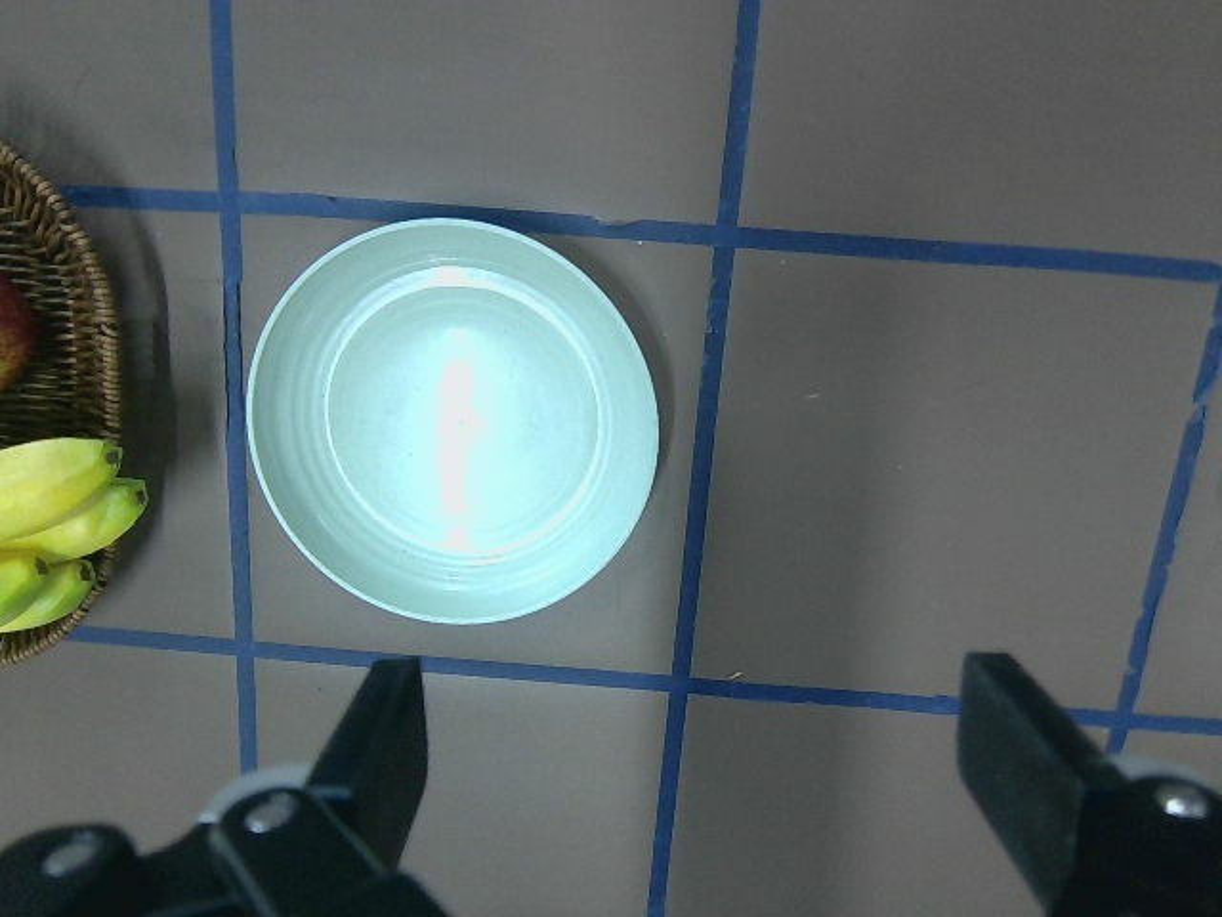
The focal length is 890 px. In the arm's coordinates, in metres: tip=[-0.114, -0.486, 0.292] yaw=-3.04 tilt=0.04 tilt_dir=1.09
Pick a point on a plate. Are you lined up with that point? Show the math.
Plate: at (451, 409)
Spot straight below the gripper: (674, 397)
Error right in the picture ≈ -0.109 m
Error up in the picture ≈ -0.004 m
Picture right, in the arm's axes = (cos(yaw), sin(yaw)) = (cos(-3.04), sin(-3.04)) = (-0.995, -0.101)
Picture up, in the arm's axes = (-sin(yaw), cos(yaw)) = (0.101, -0.995)
Move = error right * picture right + error up * picture up = -0.109 * (-0.995, -0.101) + (-0.004) * (0.101, -0.995) = (0.108, 0.015) m
Goal = tip + move = (-0.114, -0.486) + (0.108, 0.015) = (-0.006, -0.471) m
Length of the move = sqrt(0.108^2 + 0.015^2) = 0.109 m
Lined up (within 0.02 m)? 0.109 >= 0.02, so no
